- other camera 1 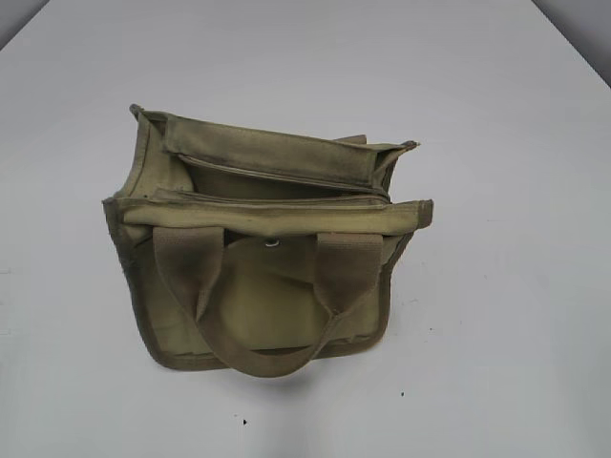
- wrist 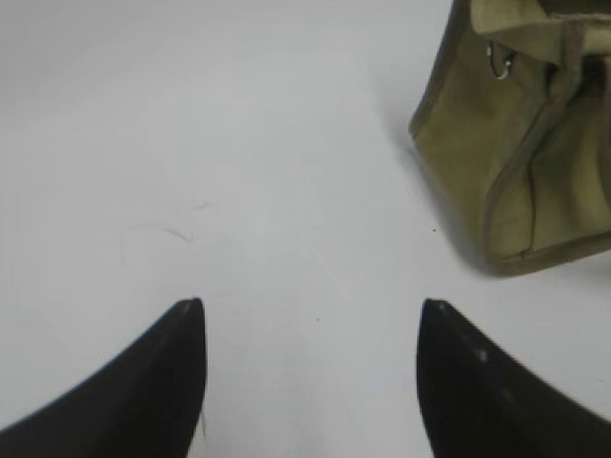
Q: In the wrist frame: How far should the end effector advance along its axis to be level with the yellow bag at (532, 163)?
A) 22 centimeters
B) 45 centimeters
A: A)
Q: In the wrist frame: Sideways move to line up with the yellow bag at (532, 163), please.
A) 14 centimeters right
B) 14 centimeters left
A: A)
